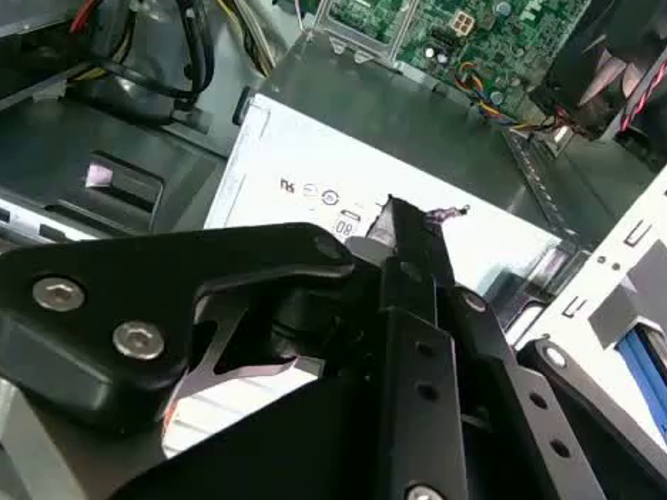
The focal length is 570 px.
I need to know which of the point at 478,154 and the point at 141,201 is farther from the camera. It would be the point at 478,154.
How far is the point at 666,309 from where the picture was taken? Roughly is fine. It's 326 mm away.
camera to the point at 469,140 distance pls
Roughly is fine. I'd estimate 284 mm.
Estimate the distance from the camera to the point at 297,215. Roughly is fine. 225 mm or so.
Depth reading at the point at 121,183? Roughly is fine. 228 mm or so.
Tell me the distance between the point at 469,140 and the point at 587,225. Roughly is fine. My estimate is 77 mm.
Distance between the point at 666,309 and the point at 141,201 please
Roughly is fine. About 298 mm apart.
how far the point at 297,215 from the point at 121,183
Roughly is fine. Roughly 71 mm in a straight line.
